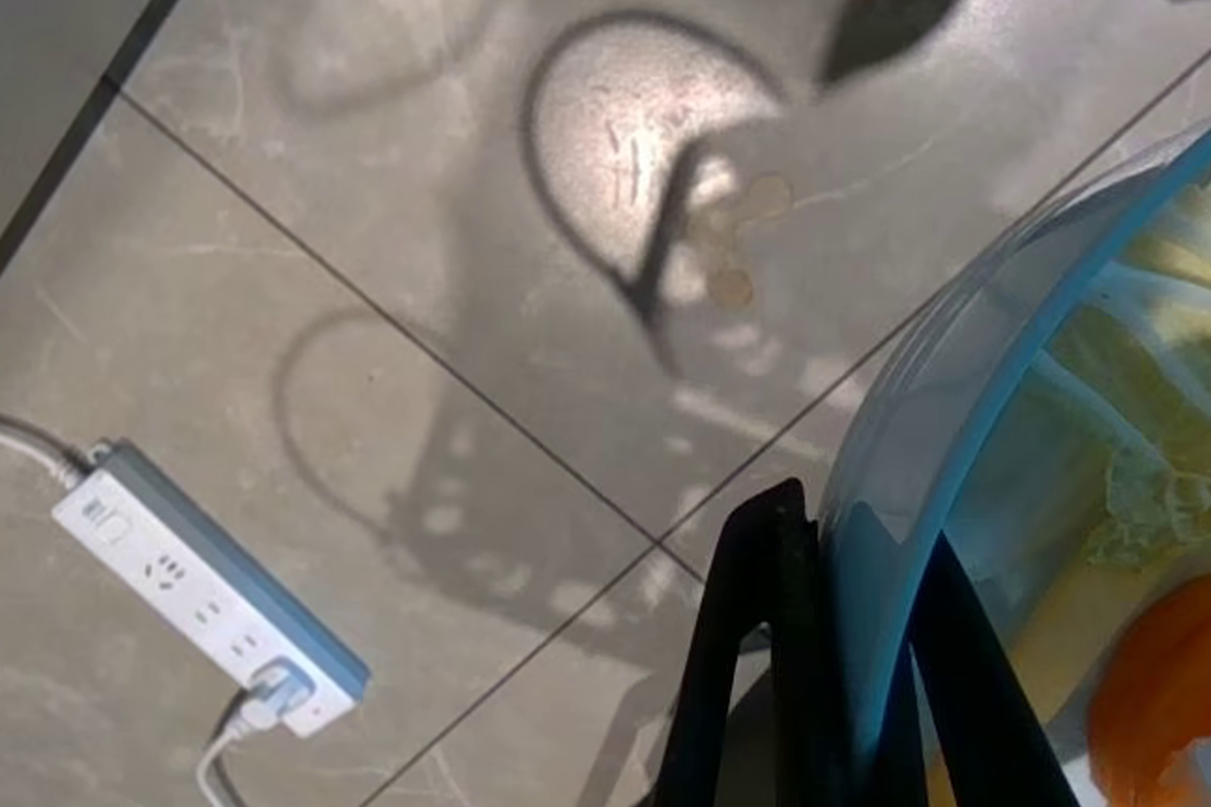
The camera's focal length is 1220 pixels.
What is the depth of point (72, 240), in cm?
66.0
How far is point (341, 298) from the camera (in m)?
0.671
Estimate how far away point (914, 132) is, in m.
0.605
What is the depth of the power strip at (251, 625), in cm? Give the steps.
Physical span ≈ 20.7 cm
Endpoints: (88, 477), (345, 710)
Apparent span = √((345 - 88)² + (710 - 477)²) = 347 px
Distance from the camera = focal length × physical span / apparent span = 1220 × 20.7 / 347 = 72.8 cm
